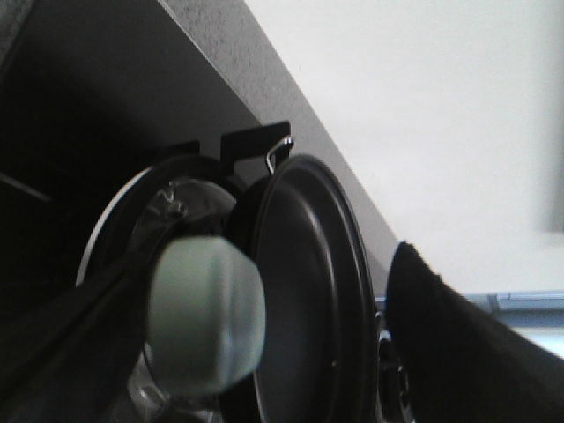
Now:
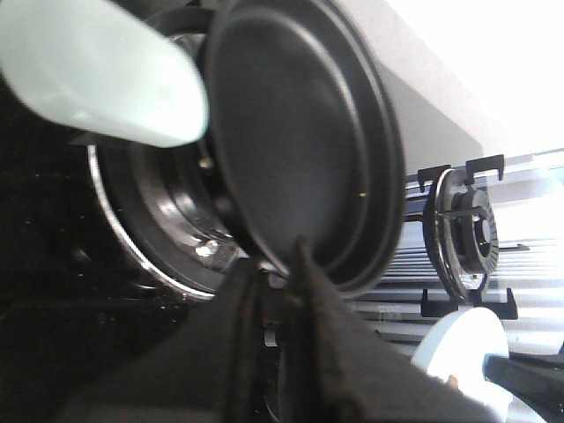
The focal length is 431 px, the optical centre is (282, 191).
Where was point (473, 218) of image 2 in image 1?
[398, 369]
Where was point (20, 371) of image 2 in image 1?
out of view
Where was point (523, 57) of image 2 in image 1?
[440, 215]
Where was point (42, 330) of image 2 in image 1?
out of view
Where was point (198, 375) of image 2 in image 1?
on the gripper
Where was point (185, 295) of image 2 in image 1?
out of view
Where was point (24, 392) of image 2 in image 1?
out of view
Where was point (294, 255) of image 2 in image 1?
on the gripper
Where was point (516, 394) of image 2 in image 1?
out of view
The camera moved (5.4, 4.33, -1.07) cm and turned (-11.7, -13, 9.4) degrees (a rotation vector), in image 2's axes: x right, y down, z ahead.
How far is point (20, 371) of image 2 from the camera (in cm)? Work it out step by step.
Same point in image 1: out of view, so can't triangulate
Depth by eye ≈ 17.8 cm
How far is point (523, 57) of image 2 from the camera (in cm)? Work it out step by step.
Same point in image 1: (440, 215)
Lens distortion: small
Corrected for the turn = (440, 215) rotated by (11.7, 13, -9.4) degrees = (562, 85)
Parallax in x = 562 − 523 = 39 px
Pixels from centre = 562 − 282 = 280 px
Depth = (focal length × move right − pixels from centre × move ahead) / parallax = (431 × 5.4 − 280 × (-1.07)) / 39 = (2327.4 − (-299.6)) / 39 = 2627 / 39 = 67.4 cm
